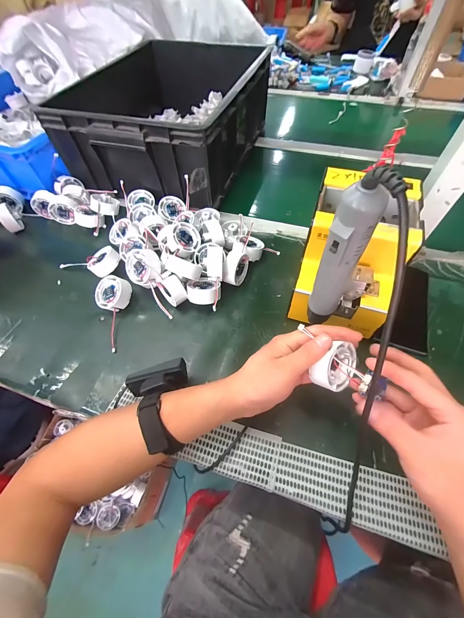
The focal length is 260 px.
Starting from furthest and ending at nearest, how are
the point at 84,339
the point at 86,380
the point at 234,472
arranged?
the point at 84,339 → the point at 86,380 → the point at 234,472

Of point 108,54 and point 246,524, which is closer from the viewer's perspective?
point 246,524

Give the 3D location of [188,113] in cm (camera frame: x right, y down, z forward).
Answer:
(-12.7, -56.8, 75.7)

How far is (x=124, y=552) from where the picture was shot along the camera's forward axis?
85.4cm

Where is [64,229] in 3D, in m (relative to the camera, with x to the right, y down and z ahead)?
(-0.371, -0.177, 0.579)

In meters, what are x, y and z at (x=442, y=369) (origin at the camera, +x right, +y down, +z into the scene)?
(0.290, 0.084, 0.360)

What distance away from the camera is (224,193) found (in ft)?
1.92

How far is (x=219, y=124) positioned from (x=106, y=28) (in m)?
0.56

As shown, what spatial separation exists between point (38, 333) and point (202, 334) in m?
0.26

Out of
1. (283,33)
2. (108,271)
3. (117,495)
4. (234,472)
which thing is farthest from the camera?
(283,33)

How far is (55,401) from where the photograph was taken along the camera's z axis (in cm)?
35.2

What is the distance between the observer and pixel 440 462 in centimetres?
20.8

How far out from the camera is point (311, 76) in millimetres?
936

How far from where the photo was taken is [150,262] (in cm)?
39.7

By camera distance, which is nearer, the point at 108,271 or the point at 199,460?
the point at 199,460

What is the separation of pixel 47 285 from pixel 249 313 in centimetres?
36.8

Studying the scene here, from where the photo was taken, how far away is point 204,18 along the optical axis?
78.1 cm

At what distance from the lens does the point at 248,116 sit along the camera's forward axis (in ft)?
2.07

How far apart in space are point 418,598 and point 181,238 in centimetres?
69.9

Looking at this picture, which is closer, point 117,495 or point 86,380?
point 86,380

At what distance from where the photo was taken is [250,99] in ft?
2.01

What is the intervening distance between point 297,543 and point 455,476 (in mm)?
322

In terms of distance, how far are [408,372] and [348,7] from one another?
169.3 cm
